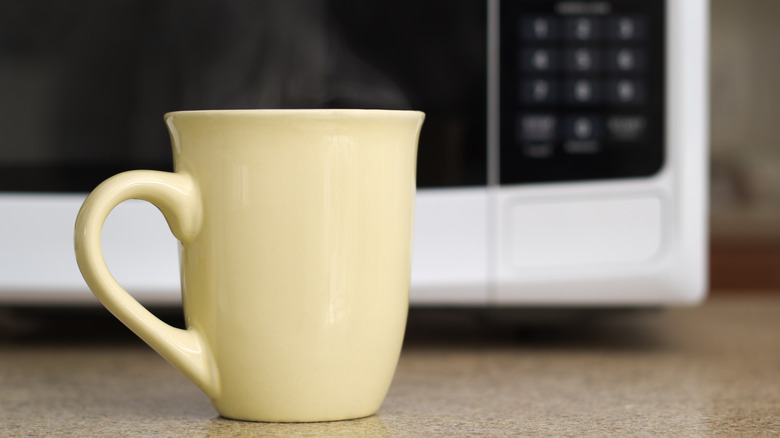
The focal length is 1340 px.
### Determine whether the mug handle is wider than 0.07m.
No.

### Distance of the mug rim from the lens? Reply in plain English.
From the viewpoint of this photo, the mug rim is 0.471m away.

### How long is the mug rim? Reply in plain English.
The real-world length of the mug rim comes to approximately 0.092m.

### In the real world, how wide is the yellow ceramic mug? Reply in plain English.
A grasp on the yellow ceramic mug requires a jaw opening of about 0.110m.

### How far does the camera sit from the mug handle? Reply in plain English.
The distance between the lens and the mug handle is 0.468m.

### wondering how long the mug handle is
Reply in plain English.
The real-world length of the mug handle comes to approximately 0.084m.

